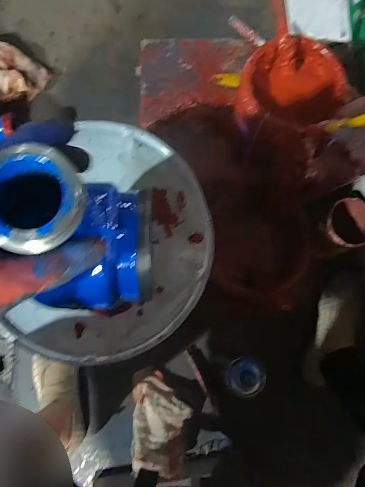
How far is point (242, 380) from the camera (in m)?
0.541
